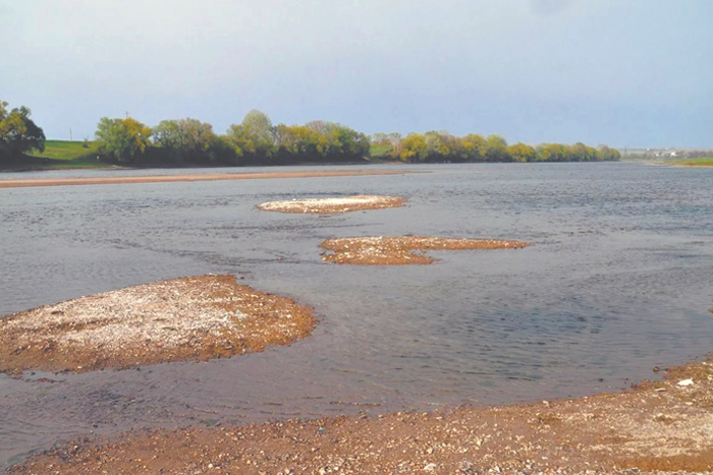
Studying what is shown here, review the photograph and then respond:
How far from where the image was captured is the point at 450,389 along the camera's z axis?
10.6 metres

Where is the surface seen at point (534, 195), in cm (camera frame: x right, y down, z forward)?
(1753, -412, 6031)

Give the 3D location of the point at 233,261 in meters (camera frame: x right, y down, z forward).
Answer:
(-4.82, 0.96, 24.03)

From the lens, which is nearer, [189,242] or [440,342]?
[440,342]

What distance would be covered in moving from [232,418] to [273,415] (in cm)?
63

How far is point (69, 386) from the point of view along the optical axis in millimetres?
10977

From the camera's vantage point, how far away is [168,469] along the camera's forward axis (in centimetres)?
787

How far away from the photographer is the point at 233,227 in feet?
117

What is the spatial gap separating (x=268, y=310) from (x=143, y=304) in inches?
128

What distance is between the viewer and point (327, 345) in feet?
43.3

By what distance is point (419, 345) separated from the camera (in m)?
13.2

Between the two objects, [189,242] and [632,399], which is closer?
[632,399]

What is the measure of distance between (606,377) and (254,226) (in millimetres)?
27378

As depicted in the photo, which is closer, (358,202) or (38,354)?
(38,354)

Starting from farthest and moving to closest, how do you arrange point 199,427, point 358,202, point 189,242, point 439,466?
point 358,202
point 189,242
point 199,427
point 439,466

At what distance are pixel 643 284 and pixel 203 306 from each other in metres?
13.3

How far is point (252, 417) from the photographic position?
31.5ft

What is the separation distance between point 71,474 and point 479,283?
45.7 ft

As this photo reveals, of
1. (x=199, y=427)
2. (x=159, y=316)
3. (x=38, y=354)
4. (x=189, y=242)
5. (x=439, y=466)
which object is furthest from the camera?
(x=189, y=242)

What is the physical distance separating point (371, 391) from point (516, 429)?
107 inches

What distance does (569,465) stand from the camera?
7633 millimetres

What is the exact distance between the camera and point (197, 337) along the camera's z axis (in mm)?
13242

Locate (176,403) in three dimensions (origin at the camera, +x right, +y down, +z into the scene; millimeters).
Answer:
(-3004, 2775, 10219)
